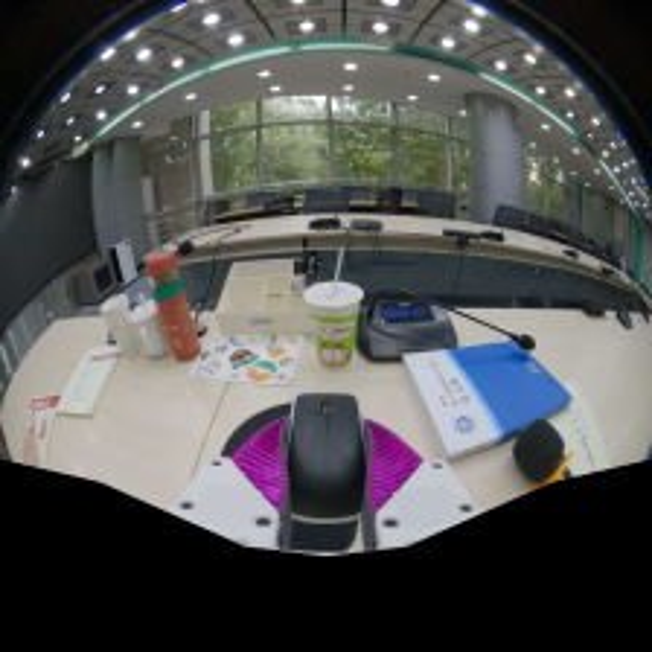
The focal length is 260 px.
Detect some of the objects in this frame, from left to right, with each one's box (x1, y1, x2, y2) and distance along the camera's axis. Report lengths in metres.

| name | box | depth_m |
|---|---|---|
| white bottle | [128, 294, 169, 358] | 0.442 |
| red bottle | [146, 250, 201, 361] | 0.374 |
| black foam microphone cover | [178, 239, 195, 256] | 0.469 |
| colorful sticker sheet | [189, 335, 303, 384] | 0.475 |
| beige storage box | [215, 259, 311, 335] | 0.553 |
| green and white cup | [303, 282, 364, 367] | 0.364 |
| black conference microphone | [367, 288, 536, 352] | 0.382 |
| blue and white book | [405, 341, 570, 460] | 0.326 |
| black foam microphone cover | [515, 335, 536, 352] | 0.382 |

